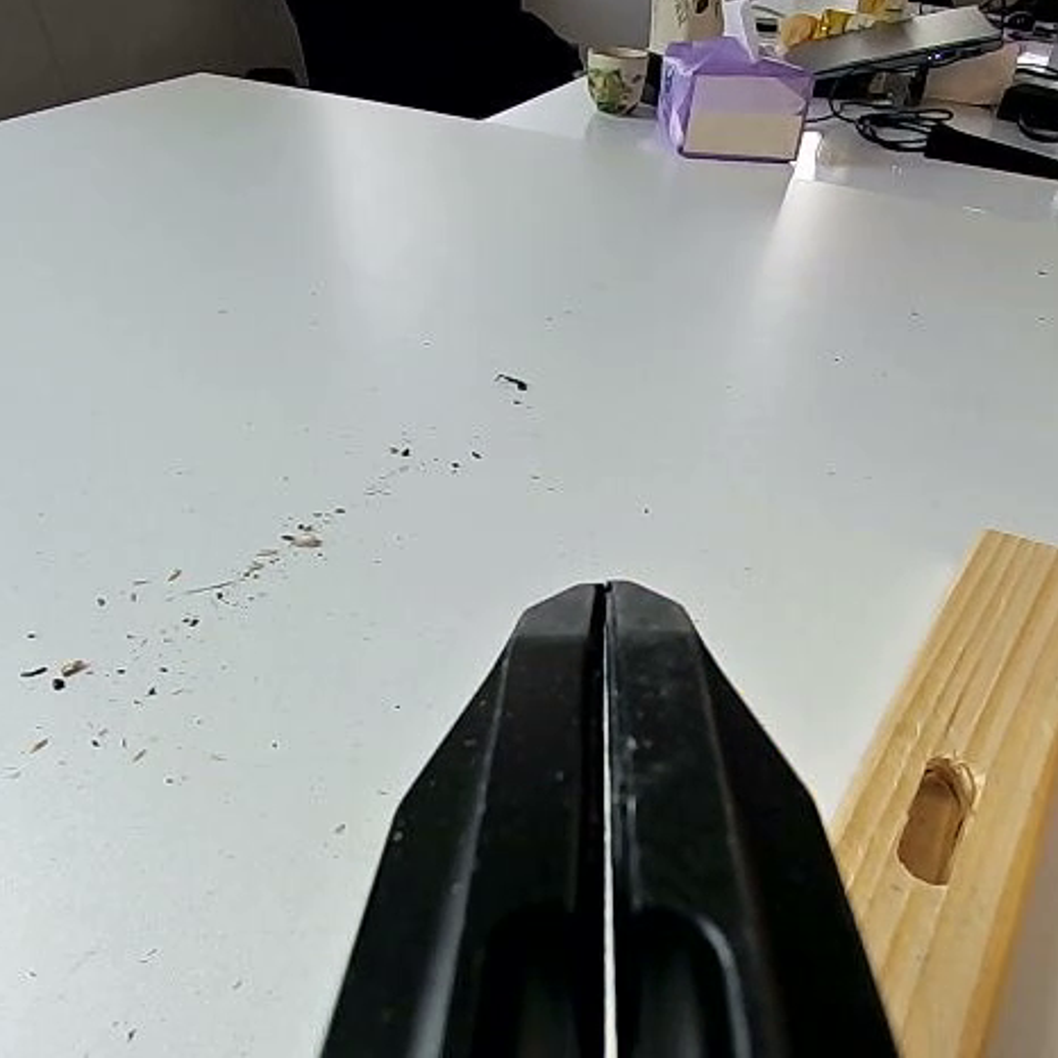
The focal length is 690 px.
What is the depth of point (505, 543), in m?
0.214
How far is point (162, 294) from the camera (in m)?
0.312
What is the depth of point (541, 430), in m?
0.259
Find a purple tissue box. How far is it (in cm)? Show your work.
Pixel: (732, 105)
Edges: (662, 93), (807, 105)
Apparent span = √((807 - 662)² + (105 - 93)²) = 145 px
Physical span ≈ 11.4 cm
Depth = focal length × physical span / apparent span = 690 × 11.4 / 145 = 54.2 cm
